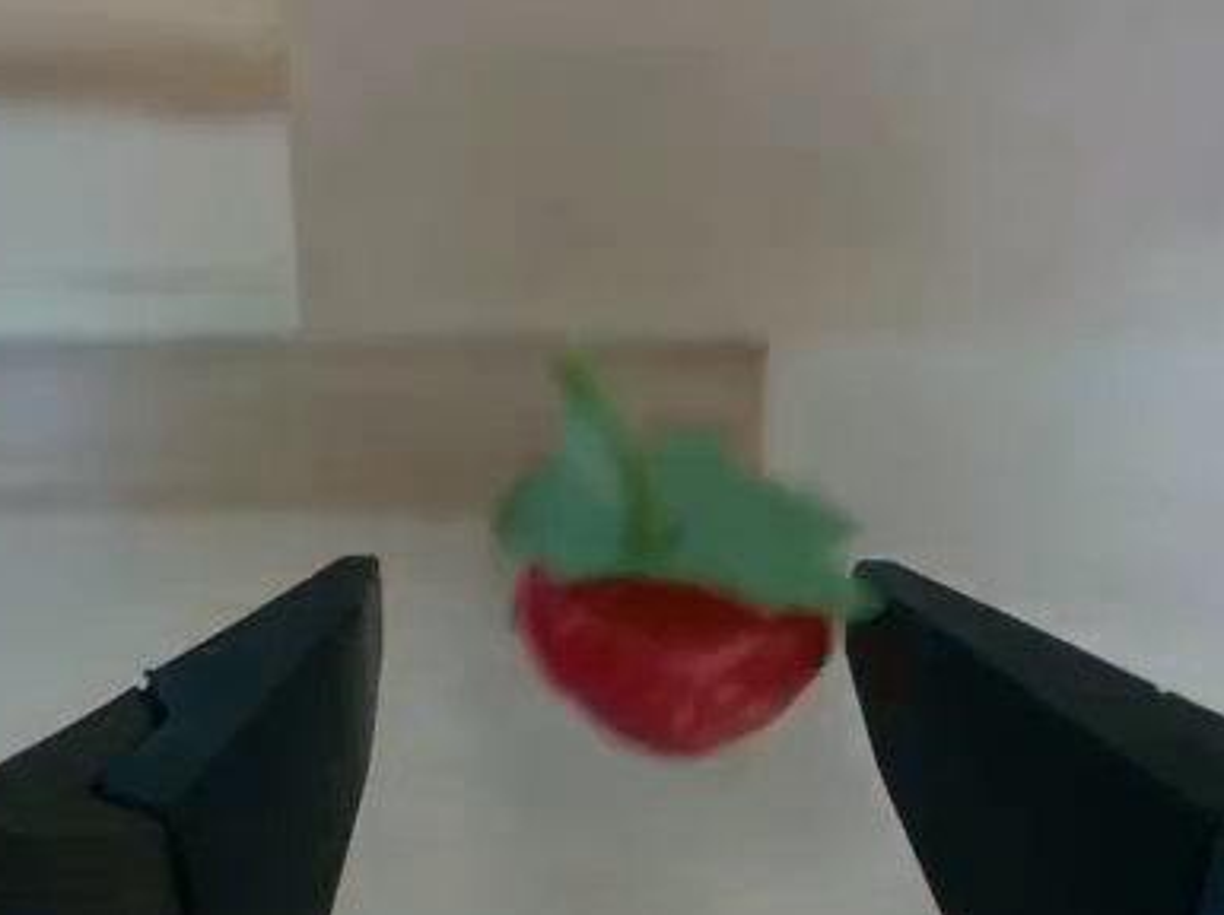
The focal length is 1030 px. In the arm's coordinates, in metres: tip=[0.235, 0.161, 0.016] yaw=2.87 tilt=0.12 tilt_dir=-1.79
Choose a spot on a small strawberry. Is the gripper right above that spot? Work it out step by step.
Small strawberry: pixel (675, 621)
Spot straight below the gripper: (610, 560)
Gap right in the picture: about 0.007 m
Gap up in the picture: about -0.005 m
Picture right, in the arm's axes = (cos(yaw), sin(yaw)) = (cos(2.87), sin(2.87)) = (-0.963, 0.268)
Picture up, in the arm's axes = (-sin(yaw), cos(yaw)) = (-0.268, -0.963)
Move = gap right * picture right + gap up * picture up = 0.007 * (-0.963, 0.268) + (-0.005) * (-0.268, -0.963) = (-0.005, 0.007) m
New position = tip + move = (0.235, 0.161) + (-0.005, 0.007) = (0.230, 0.168) m
Distance to move = sqrt((-0.005)^2 + 0.007^2) = 0.009 m
Lined up (within 0.02 m)? 0.009 < 0.02, so yes
